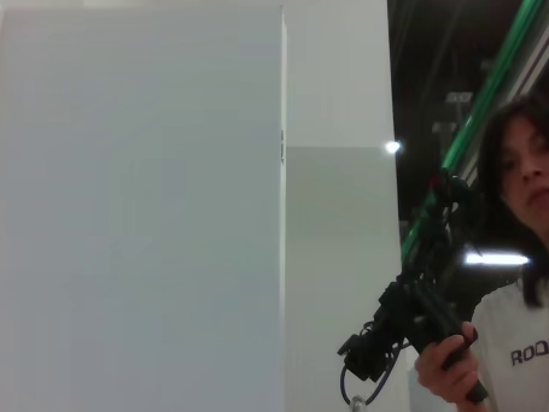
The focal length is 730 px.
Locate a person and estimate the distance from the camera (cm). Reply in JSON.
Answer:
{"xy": [541, 325], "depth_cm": 112.5}

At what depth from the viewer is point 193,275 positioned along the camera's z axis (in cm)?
86.9

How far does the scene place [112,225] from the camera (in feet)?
2.927

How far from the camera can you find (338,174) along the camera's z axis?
80.68 inches

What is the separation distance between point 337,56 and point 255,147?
1.364 metres

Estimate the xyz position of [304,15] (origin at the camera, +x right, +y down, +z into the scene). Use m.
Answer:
(0.091, -0.588, 2.288)

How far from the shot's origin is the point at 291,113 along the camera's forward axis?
6.997 feet

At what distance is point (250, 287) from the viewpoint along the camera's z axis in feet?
2.835

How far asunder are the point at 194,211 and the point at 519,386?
0.569 m

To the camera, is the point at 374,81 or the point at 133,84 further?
the point at 374,81

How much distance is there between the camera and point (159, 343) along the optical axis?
2.759 ft

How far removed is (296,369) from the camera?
1816 millimetres

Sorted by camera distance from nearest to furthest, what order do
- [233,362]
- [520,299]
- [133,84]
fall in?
1. [233,362]
2. [133,84]
3. [520,299]

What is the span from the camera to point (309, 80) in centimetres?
218.4

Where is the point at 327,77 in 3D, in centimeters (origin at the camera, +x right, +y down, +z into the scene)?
(15.5, -37.9, 218.7)

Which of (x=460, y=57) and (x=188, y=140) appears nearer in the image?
(x=188, y=140)

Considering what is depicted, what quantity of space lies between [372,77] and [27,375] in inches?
62.23

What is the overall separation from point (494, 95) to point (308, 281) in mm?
2621
